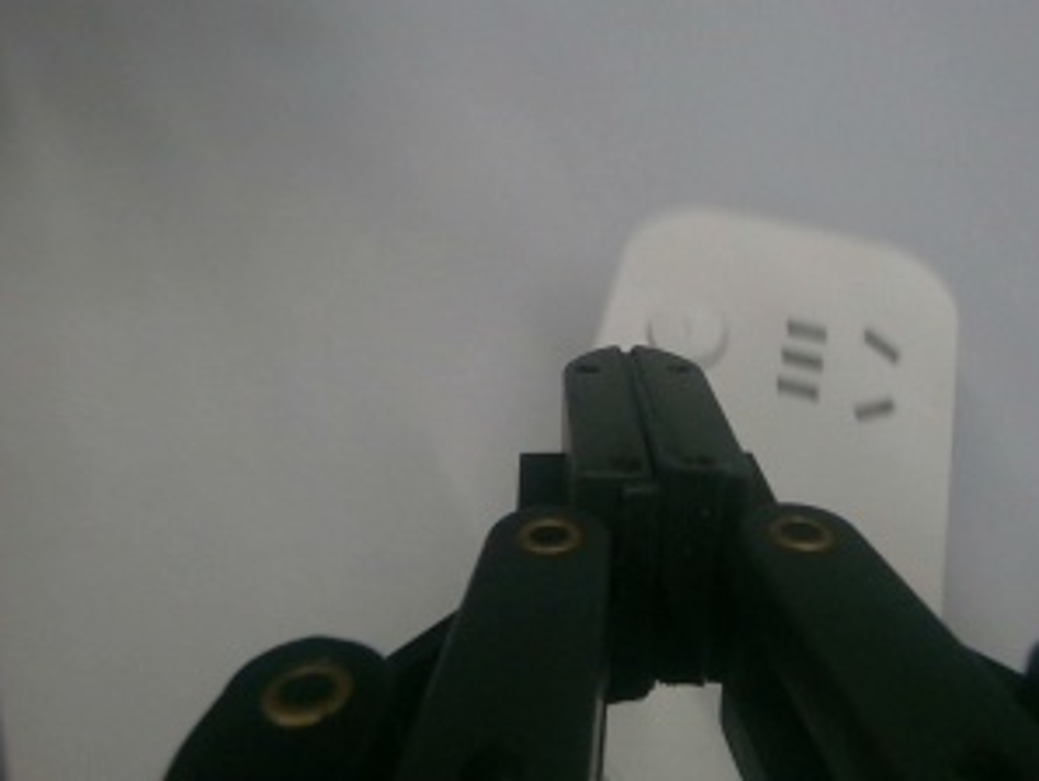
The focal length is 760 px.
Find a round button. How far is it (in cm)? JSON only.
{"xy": [685, 325], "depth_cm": 14.7}
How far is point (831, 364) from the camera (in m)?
0.14
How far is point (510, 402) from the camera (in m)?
0.18
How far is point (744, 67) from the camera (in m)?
0.23
